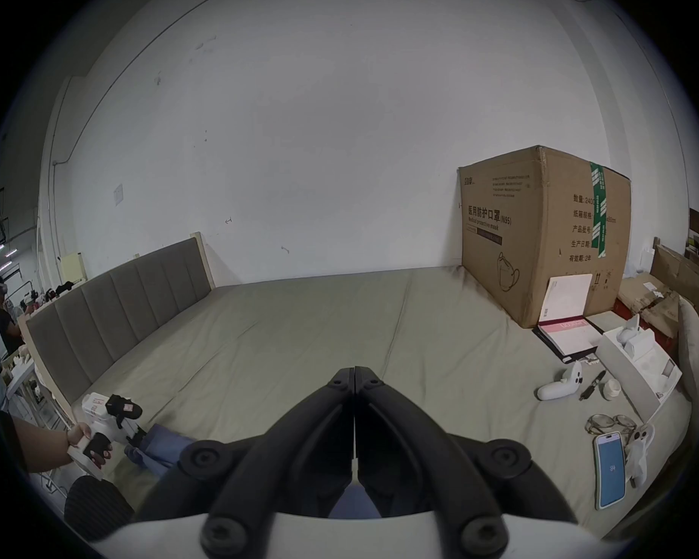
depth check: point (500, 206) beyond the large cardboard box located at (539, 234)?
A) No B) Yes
B) Yes
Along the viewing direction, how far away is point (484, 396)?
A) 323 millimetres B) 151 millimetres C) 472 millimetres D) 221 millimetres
A) 323 millimetres
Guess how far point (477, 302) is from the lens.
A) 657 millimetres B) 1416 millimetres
A) 657 millimetres
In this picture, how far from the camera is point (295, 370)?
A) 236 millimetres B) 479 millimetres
B) 479 millimetres
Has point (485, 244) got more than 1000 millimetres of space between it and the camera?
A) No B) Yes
A) No
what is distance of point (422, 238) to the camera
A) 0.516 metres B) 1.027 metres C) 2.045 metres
B) 1.027 metres
